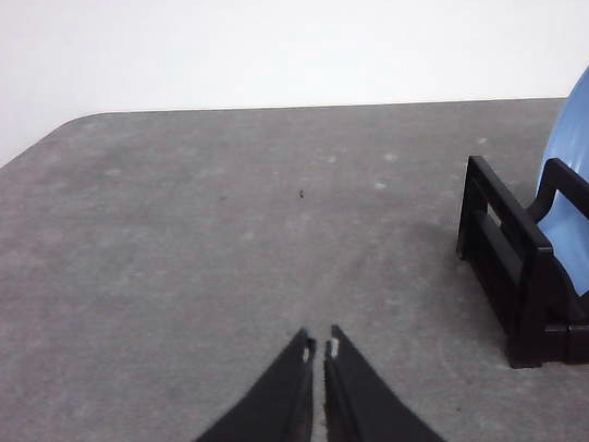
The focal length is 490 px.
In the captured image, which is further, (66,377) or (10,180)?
(10,180)

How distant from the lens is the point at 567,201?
0.336 m

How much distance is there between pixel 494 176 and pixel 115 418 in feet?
0.846

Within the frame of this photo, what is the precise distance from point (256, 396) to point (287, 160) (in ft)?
1.567

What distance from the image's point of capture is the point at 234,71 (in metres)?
0.716

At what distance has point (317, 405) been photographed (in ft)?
0.363

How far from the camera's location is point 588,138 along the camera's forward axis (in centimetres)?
35.0

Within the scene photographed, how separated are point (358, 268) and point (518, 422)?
0.153 m

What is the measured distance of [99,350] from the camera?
0.311 meters

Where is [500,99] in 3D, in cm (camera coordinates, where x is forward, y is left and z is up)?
(69.7, -29.4, 17.4)

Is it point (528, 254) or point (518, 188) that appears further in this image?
point (518, 188)

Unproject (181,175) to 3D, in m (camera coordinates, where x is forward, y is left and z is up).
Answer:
(0.539, 0.121, 0.049)

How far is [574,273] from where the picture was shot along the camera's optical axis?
0.300 m

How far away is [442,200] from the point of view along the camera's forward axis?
1.469 ft

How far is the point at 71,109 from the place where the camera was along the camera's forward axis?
76.3 centimetres

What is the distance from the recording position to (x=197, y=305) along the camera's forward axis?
0.342m

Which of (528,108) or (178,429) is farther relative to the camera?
(528,108)

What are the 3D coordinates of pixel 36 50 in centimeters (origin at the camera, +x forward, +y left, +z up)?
(72.7, 36.6, 24.2)

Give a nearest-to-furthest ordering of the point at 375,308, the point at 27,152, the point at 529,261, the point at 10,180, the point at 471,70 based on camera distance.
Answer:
the point at 529,261, the point at 375,308, the point at 10,180, the point at 27,152, the point at 471,70

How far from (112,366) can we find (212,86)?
51.4 centimetres

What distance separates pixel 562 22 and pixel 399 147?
0.986ft

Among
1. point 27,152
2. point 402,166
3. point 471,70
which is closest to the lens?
point 402,166

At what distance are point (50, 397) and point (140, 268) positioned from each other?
124mm
